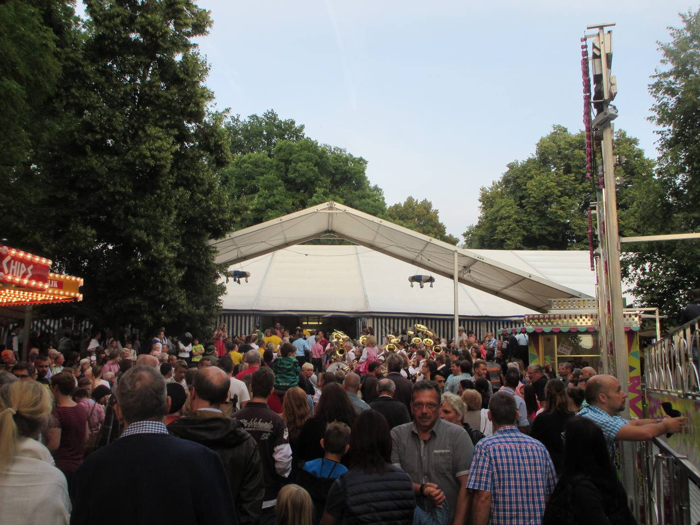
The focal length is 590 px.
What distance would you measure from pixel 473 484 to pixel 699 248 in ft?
59.2

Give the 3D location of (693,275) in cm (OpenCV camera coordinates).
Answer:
(1105, 41, 1908)

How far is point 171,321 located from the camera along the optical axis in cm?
1634

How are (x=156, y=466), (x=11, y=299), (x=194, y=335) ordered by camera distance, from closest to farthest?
(x=156, y=466)
(x=11, y=299)
(x=194, y=335)

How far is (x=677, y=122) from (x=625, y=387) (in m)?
16.0

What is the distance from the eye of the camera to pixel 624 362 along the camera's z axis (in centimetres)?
632

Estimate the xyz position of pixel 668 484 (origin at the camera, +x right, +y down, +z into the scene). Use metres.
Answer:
(2.10, 1.46, 3.90)

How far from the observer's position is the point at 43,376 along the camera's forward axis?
825cm

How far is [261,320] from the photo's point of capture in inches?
999

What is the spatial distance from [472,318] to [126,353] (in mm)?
16492

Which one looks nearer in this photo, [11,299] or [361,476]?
[361,476]

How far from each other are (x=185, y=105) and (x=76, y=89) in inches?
108

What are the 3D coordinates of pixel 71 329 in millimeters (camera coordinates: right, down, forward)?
(-8563, 2053, 18219)

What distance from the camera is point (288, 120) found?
4553cm

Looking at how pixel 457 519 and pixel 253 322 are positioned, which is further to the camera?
pixel 253 322

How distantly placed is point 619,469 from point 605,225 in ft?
8.96

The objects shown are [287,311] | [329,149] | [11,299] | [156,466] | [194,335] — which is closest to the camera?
[156,466]

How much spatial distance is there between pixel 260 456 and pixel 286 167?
118 feet

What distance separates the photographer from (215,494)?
2.18m

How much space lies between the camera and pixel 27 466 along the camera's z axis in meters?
2.52

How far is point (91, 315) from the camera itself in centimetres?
1513

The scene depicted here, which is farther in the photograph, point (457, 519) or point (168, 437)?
point (457, 519)

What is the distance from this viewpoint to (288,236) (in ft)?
73.0
